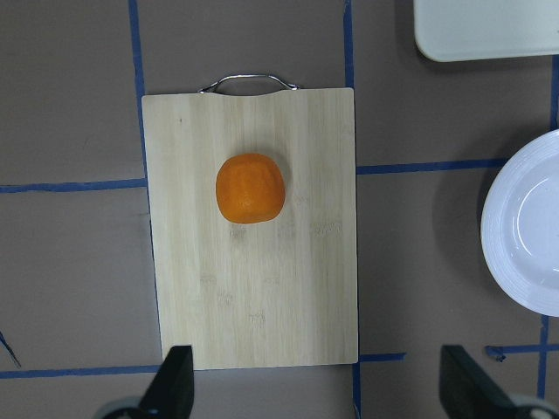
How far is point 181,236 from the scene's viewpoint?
1.550 feet

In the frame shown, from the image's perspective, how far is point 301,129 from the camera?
458 mm

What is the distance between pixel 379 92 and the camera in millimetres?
467

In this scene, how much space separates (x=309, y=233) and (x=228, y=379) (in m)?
0.21

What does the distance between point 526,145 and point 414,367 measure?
0.976 ft

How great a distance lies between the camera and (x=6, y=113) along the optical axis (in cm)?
46.7

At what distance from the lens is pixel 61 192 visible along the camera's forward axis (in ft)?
1.57

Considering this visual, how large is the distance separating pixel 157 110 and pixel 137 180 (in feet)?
0.28

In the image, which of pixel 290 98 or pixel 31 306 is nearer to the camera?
pixel 290 98

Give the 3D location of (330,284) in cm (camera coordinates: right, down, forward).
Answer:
(5.8, 8.7, 48.2)

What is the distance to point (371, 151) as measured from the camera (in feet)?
1.56

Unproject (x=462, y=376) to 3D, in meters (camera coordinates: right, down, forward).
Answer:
(0.057, 0.052, 0.127)

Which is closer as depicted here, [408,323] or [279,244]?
[279,244]

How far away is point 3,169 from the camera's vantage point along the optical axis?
47.6 cm

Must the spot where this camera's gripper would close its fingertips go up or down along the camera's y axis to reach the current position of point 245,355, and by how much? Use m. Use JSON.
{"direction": "down", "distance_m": 0.118}

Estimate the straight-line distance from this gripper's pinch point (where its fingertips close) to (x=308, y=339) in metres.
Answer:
0.35

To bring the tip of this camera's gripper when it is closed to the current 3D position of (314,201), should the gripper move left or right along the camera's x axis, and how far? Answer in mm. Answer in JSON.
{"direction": "right", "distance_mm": 26}

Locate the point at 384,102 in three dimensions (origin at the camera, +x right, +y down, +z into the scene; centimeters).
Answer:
(11.9, -12.6, 46.9)

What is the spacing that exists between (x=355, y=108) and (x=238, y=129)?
137 millimetres

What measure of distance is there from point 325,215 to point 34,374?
41.8 cm

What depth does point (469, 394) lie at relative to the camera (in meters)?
0.12

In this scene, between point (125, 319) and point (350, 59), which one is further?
point (125, 319)

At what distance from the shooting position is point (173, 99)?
0.46 m

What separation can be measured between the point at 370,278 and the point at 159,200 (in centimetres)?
26.9

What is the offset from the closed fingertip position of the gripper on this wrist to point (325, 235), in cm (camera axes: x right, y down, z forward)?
(3.8, -2.9, 31.3)
